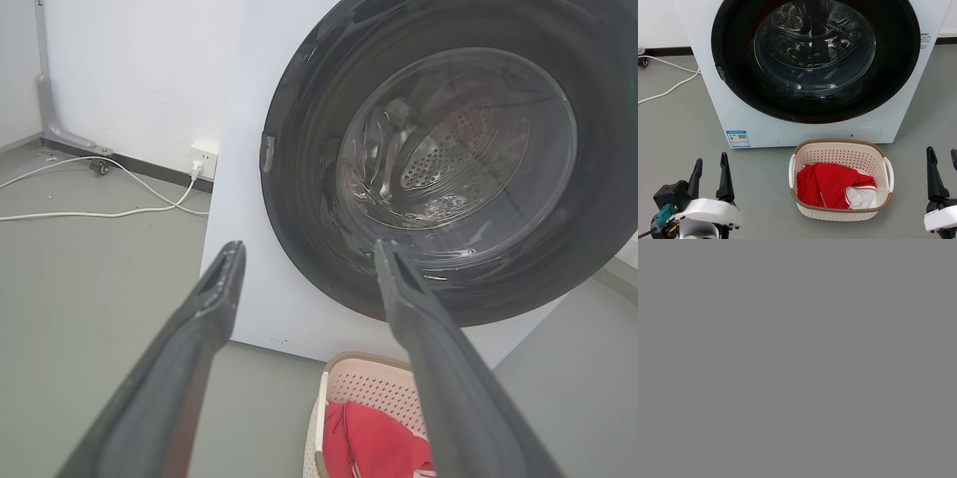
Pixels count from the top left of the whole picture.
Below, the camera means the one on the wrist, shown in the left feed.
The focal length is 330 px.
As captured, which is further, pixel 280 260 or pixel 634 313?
pixel 634 313

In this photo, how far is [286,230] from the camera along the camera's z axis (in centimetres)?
47.6

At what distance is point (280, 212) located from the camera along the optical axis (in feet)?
1.51

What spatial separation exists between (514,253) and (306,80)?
38.9cm

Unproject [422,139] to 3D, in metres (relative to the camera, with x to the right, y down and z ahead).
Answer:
(0.147, -0.143, 0.459)

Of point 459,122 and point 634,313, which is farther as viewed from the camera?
point 634,313

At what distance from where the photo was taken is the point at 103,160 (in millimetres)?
1094

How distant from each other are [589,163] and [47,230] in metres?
1.13

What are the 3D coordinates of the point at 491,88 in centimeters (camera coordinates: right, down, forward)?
(21.4, -18.8, 39.4)

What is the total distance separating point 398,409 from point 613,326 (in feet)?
3.59

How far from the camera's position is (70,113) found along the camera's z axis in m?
1.03

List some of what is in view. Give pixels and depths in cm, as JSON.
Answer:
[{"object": "basket", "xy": [370, 392], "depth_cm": 62.9}]

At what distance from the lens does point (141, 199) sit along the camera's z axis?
103.8 cm

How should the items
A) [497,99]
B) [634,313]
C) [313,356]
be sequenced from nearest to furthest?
1. [497,99]
2. [313,356]
3. [634,313]

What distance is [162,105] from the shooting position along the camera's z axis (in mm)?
1001

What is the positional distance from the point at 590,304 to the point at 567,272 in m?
1.12

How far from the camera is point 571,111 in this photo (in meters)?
0.37

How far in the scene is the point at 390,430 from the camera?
1.887 feet
